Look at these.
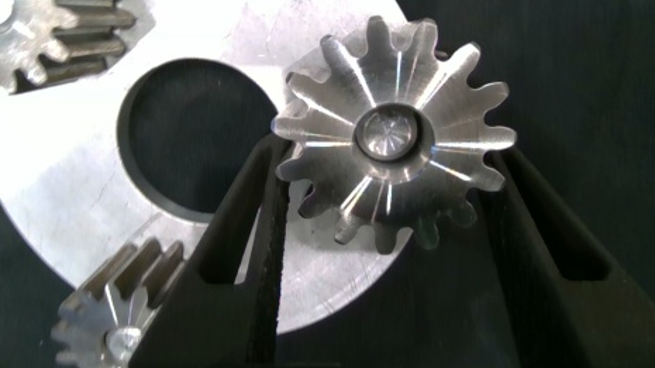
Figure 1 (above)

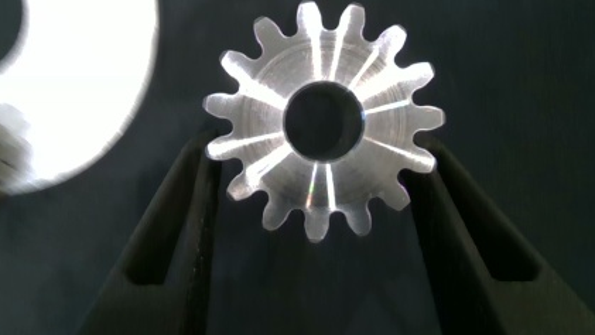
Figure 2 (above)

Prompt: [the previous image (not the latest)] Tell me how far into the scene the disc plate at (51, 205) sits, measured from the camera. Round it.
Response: Approx. 15 centimetres.

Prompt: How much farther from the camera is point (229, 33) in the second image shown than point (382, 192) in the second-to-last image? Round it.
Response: 7 centimetres.

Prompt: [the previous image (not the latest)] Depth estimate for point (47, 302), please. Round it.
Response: Approx. 17 centimetres.

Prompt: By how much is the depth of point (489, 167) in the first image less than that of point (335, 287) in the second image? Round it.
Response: 9 centimetres.

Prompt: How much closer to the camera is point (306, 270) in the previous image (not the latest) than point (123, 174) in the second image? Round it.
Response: 3 centimetres.

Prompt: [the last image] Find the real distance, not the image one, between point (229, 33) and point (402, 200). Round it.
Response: Approx. 10 centimetres.

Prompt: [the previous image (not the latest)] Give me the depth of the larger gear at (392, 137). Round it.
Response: Approx. 9 centimetres.

